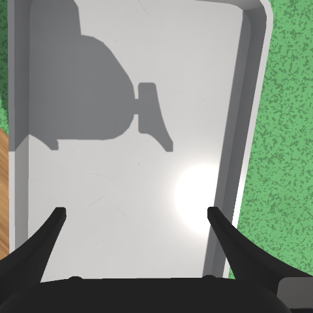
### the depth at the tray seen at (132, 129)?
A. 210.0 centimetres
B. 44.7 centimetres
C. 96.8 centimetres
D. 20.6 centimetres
D

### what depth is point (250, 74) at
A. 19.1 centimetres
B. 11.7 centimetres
A

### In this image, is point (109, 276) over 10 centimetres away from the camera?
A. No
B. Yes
B

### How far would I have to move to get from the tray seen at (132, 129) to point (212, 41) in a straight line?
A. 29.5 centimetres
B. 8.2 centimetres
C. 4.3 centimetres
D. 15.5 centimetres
B

